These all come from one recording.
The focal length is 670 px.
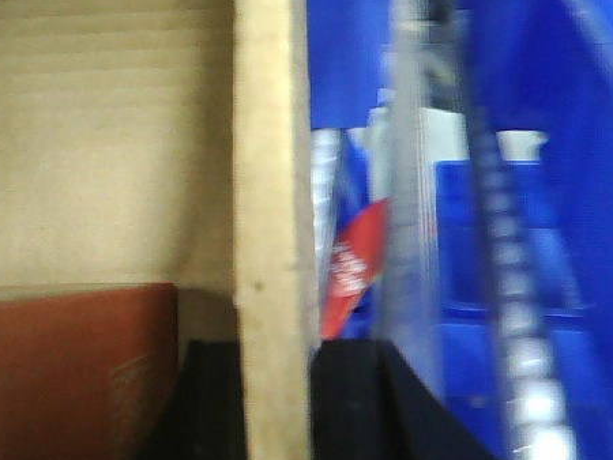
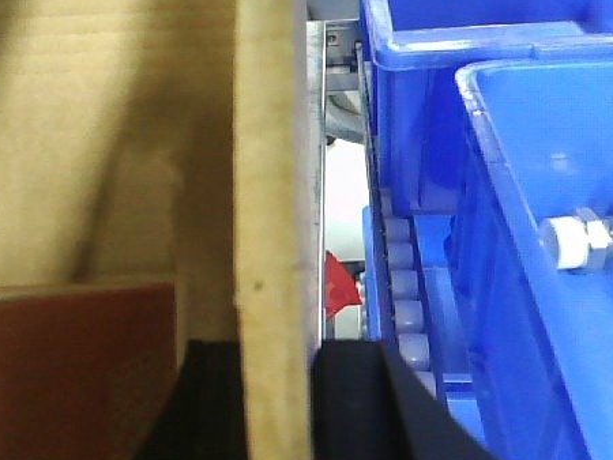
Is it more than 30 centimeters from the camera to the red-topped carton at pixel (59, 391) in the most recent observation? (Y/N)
N
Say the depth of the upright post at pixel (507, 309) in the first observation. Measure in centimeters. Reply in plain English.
Looking through the camera, the upright post at pixel (507, 309) in the first observation is about 52.2 centimeters away.
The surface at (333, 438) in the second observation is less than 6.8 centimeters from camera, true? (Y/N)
N
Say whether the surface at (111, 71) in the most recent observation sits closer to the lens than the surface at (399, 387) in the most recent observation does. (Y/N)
N
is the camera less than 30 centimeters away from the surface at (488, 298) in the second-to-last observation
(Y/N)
N
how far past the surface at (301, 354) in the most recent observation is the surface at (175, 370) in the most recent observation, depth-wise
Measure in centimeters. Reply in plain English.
How much farther the surface at (175, 370) in the most recent observation is than the surface at (301, 354) in the most recent observation from the camera: 16.8 centimeters.
